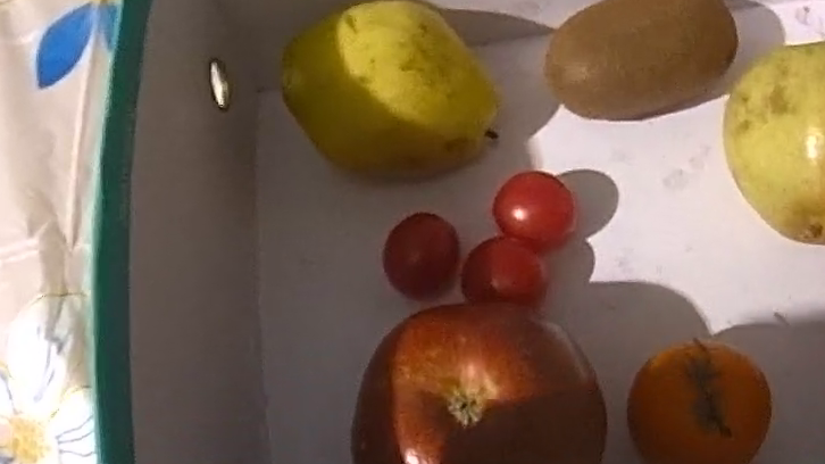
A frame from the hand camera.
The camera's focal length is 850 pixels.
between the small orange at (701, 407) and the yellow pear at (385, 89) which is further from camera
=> yellow pear
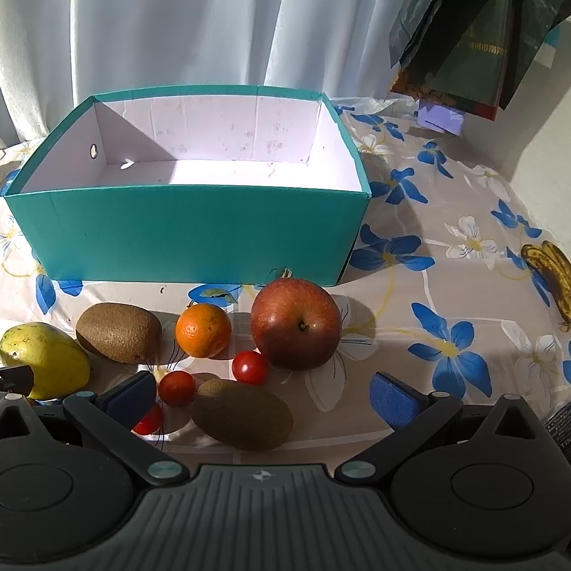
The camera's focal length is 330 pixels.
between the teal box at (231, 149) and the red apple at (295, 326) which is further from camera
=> teal box
